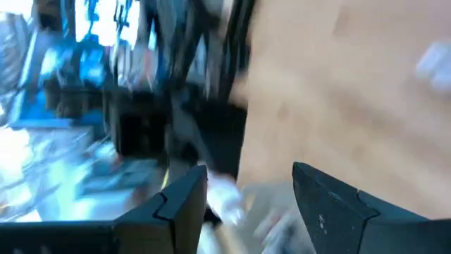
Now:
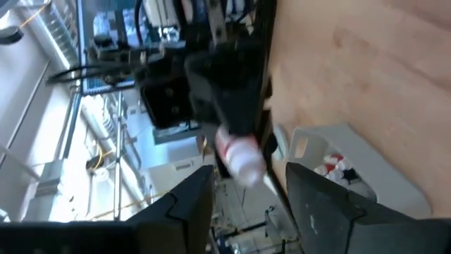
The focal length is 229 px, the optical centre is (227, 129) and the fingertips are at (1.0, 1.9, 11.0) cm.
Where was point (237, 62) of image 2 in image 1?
[224, 116]
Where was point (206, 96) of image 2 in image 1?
[188, 132]
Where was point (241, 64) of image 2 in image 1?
[226, 118]
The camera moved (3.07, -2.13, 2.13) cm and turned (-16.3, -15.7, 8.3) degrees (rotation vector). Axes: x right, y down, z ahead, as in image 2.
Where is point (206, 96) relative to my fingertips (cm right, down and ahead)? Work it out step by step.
In image 1: (188, 132)
Lens distortion: small
Corrected for the turn = (188, 132) rotated by (16.3, 15.7, -8.3) degrees = (247, 67)
Disparity in x = 247 − 206 = 41 px
Pixels from centre = 247 − 227 = 20 px
Depth = (focal length × move right − pixels from centre × move ahead) ÷ disparity = (229 × 3.07 − 20 × 2.13) ÷ 41 = (703.03 − 42.6) ÷ 41 = 660.43 ÷ 41 = 16.1 cm
Right of the camera = (x − centre x) × depth ÷ focal length = (206 − 227) × 16.1 ÷ 229 = -1.5 cm
Down from the camera = (y − centre y) × depth ÷ focal length = (96 − 129) × 16.1 ÷ 229 = -2.3 cm
From the fingertips = (right, down, depth) − fingertips = (-1.5, -2.3, 16.1) − (1.0, 1.9, 11.0) = (-2.5, -4.2, 5.1) cm
Is that point where the fingertips would close? no
